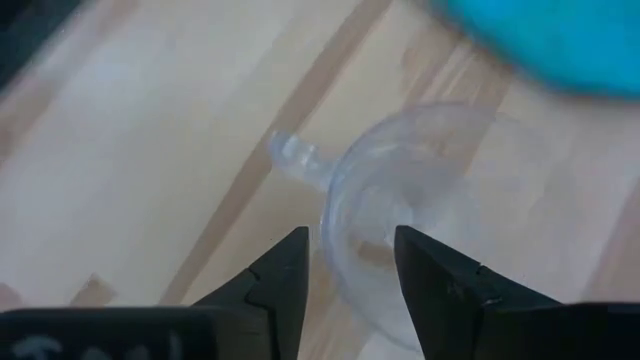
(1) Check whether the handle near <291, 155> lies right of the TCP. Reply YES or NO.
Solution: NO.
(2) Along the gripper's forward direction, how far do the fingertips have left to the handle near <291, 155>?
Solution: Roughly 0.077 m.
